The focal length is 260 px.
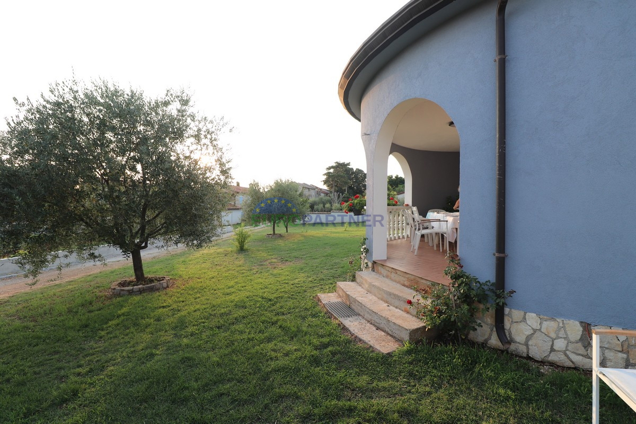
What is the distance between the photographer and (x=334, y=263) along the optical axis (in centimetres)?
754

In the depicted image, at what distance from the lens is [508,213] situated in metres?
2.71

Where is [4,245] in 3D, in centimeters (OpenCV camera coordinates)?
(-466, 49, 382)

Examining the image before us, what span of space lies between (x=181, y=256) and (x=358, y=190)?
35.1 meters

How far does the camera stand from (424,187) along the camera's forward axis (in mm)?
9664

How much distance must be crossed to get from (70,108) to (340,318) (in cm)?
559

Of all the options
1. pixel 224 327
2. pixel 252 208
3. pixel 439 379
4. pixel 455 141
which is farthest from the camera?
pixel 252 208

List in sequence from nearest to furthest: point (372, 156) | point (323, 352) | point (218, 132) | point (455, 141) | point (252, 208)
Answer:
point (323, 352) → point (372, 156) → point (218, 132) → point (455, 141) → point (252, 208)

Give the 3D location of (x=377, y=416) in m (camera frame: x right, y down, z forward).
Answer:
(0.46, 1.58, 1.98)

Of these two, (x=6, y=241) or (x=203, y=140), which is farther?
(x=203, y=140)

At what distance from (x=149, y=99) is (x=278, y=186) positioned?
437 inches

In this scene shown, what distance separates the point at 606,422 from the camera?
1816mm

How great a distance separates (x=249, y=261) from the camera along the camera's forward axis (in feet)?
27.2

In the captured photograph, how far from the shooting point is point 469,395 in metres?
2.17

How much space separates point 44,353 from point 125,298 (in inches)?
79.4

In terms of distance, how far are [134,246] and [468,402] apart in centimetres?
597

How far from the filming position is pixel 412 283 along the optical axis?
12.3 feet

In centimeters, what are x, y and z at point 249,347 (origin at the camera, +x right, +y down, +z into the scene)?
(-83, 164, 309)

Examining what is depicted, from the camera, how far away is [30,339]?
11.6ft

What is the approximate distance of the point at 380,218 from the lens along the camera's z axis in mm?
4980

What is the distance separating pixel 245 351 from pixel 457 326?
7.89 feet

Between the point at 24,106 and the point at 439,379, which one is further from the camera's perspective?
the point at 24,106
